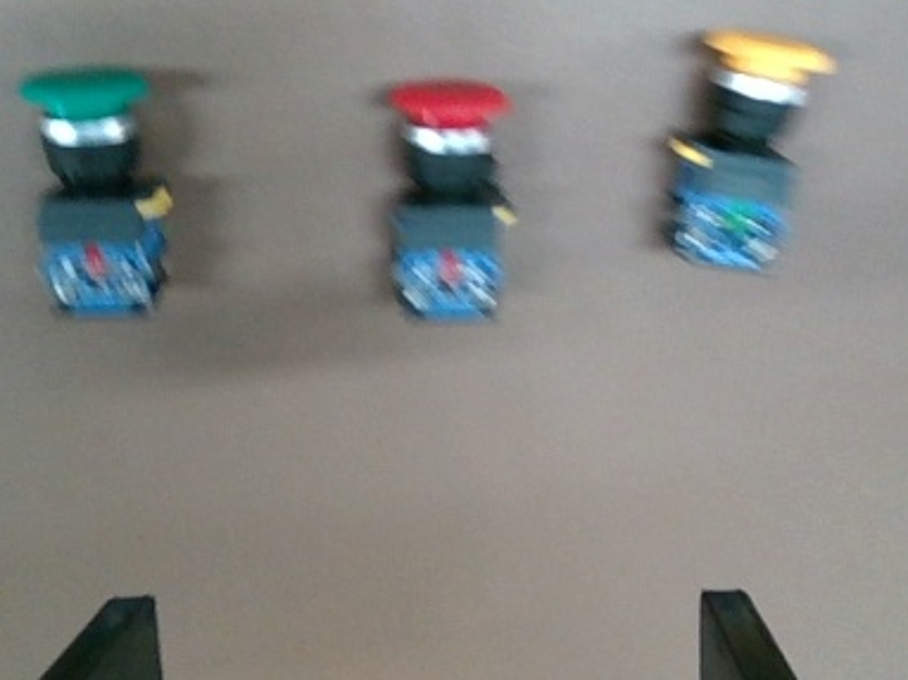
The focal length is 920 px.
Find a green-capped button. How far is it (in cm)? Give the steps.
Pixel: (74, 93)
Opposite edges: (28, 99), (146, 88)
Apparent size = √((146 - 28)² + (99 - 88)²) = 119 px
Actual size ≈ 3.5 cm
Depth = focal length × actual size / apparent size = 920 × 3.5 / 119 = 27.1 cm
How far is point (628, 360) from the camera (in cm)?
36.0
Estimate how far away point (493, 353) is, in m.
0.353
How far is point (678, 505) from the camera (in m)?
0.383
